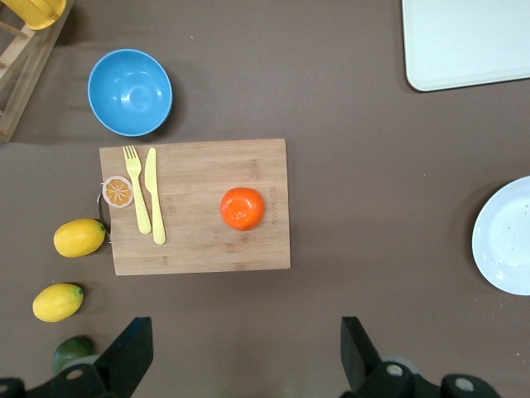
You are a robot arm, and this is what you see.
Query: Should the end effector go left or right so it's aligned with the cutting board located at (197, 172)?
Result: Left
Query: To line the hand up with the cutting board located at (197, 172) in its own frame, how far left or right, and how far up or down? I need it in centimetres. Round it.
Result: Left by 11 cm / up by 8 cm
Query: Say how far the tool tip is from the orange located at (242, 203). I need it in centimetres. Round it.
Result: 36 cm
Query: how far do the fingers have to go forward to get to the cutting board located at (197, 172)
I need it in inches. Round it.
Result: 16 in
